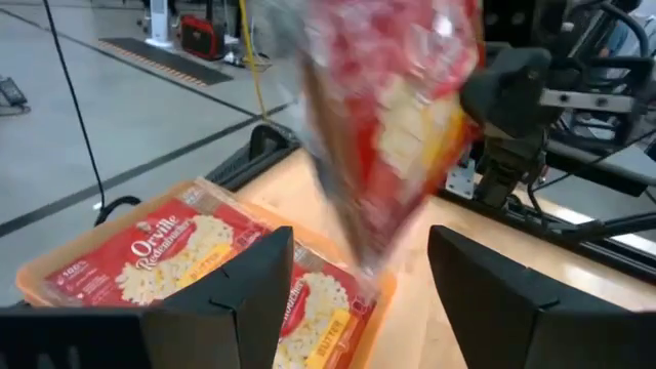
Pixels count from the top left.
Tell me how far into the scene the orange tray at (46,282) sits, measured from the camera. 229 mm
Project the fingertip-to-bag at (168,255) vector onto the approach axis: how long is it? 141 mm
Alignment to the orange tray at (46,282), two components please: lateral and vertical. left by 209 mm, down by 85 mm
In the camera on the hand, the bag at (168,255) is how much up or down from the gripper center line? down by 91 mm
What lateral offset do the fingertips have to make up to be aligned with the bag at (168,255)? left by 145 mm
